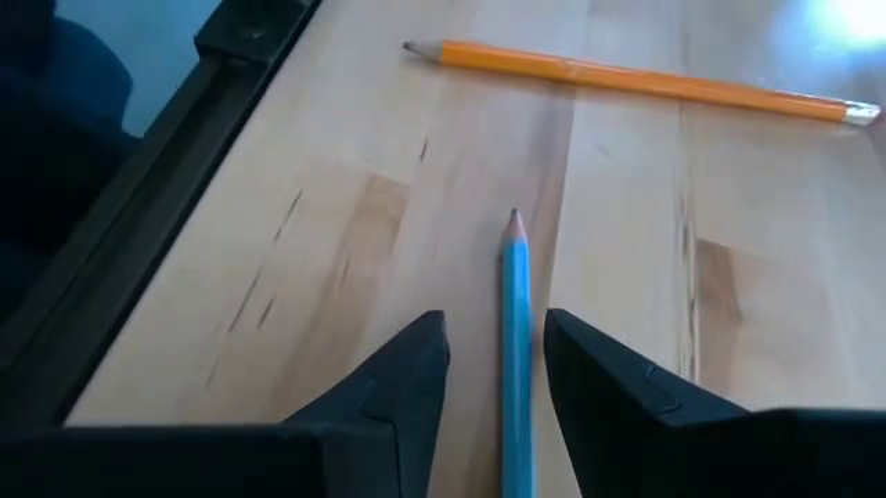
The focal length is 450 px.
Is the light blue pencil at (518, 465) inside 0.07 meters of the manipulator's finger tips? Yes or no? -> yes
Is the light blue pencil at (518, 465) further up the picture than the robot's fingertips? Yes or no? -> No.
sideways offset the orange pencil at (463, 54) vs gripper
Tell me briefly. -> Just about 0.007 meters to the left.
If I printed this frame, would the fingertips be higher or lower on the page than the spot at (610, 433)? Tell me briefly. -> The fingertips are higher in the frame.
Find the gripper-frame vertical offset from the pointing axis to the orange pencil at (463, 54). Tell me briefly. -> The gripper should go 0.064 meters up.
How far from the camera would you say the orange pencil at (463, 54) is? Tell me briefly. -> About 0.146 meters from the camera.
